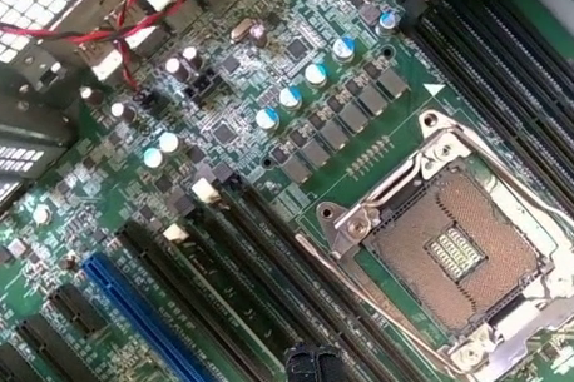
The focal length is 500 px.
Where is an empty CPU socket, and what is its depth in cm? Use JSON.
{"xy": [466, 254], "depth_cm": 20.2}
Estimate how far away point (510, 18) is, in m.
0.192
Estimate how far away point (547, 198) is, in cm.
19.8
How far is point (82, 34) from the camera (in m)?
0.183
